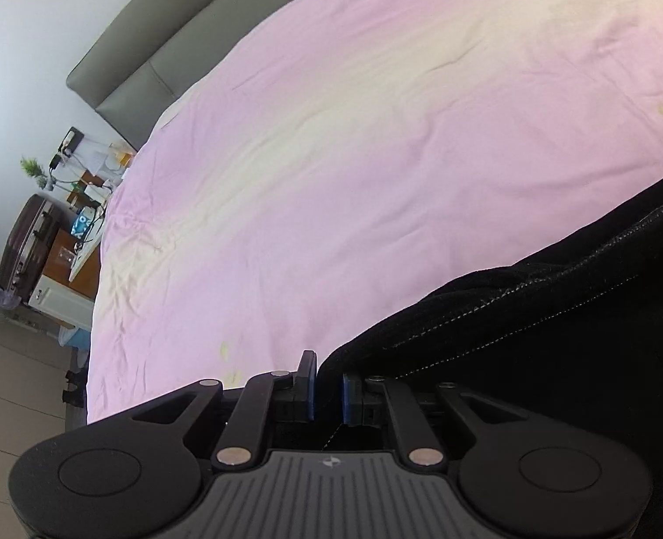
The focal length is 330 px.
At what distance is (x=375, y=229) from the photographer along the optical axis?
28.4 cm

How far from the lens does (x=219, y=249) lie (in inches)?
15.45

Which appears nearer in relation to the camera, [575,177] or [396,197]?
[575,177]

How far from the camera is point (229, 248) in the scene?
0.38 m

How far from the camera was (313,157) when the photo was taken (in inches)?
14.10

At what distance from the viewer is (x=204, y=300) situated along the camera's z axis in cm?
37.3

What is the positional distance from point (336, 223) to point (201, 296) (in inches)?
7.74

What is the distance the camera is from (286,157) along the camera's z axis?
0.38 m

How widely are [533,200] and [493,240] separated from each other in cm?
5.0

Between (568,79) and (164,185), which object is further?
(164,185)

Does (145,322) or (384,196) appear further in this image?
(145,322)

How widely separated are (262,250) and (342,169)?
0.12m

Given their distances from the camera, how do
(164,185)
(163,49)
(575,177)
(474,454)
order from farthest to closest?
(163,49)
(164,185)
(575,177)
(474,454)

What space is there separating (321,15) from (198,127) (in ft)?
1.05

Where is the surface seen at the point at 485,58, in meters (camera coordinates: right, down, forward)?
(0.177, -0.247, 0.282)

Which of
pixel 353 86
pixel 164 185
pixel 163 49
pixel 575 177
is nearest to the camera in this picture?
pixel 575 177

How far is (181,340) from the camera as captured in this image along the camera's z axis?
1.211 ft

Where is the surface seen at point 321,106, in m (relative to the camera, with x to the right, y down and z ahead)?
(-0.014, -0.212, 0.381)

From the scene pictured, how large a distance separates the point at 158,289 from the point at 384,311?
358 millimetres

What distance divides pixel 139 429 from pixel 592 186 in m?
0.30

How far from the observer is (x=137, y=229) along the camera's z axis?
547 millimetres

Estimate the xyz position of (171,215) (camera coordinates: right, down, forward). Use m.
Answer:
(-0.271, -0.093, 0.493)

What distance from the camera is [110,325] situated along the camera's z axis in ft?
1.56
